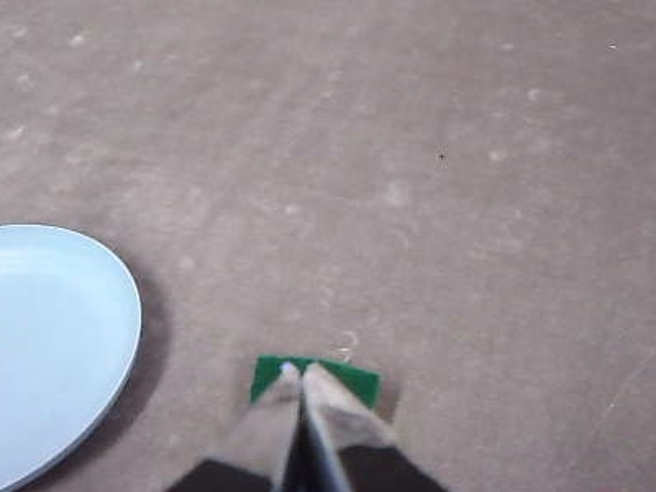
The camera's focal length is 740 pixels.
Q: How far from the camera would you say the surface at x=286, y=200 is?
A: Measured from the camera, the surface at x=286, y=200 is 542 mm away.
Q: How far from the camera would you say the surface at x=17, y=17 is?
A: Measured from the camera, the surface at x=17, y=17 is 749 mm away.
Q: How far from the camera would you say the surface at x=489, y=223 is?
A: Measured from the camera, the surface at x=489, y=223 is 516 mm away.
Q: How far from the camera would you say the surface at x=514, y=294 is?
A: Measured from the camera, the surface at x=514, y=294 is 471 mm away.
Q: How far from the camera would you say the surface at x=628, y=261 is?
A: Measured from the camera, the surface at x=628, y=261 is 485 mm away.
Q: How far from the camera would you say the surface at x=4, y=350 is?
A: Measured from the camera, the surface at x=4, y=350 is 448 mm away.
